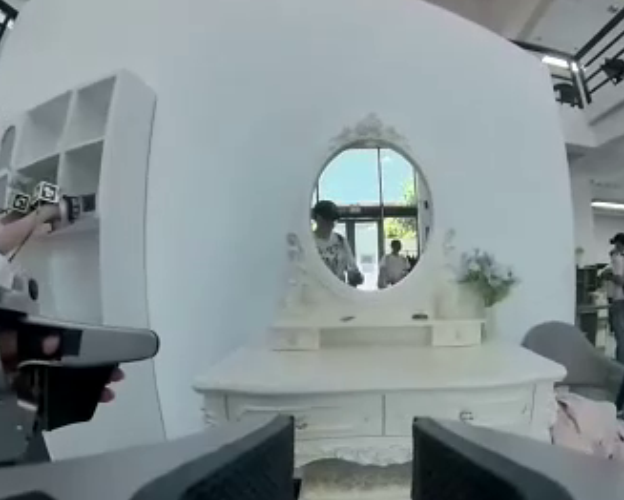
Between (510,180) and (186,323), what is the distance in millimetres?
1422

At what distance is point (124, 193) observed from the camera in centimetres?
106.8

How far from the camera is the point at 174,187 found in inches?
45.90

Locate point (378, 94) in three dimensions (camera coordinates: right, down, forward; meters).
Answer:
(0.248, -0.612, 1.042)

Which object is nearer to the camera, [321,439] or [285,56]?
[321,439]

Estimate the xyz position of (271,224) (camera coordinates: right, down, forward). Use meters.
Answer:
(-0.151, -0.097, 1.085)

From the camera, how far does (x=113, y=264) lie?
1.004 metres

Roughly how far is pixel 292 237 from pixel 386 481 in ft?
2.827

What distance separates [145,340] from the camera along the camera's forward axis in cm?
21.9

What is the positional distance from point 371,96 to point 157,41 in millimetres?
1110

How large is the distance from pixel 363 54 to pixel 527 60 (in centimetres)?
76.3

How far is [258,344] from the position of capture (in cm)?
102.4

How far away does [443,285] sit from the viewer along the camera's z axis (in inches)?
38.10

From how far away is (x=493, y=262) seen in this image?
0.830 meters

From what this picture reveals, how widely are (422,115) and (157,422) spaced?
1.719 meters

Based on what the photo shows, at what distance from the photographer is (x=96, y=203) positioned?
1015 millimetres

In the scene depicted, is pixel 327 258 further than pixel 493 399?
Yes

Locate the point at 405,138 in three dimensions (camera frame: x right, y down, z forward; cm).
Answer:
(34.3, -42.5, 101.7)

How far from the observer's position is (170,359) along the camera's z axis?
3.756 ft

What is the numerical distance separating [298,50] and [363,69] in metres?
0.289

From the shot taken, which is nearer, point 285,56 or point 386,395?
point 386,395
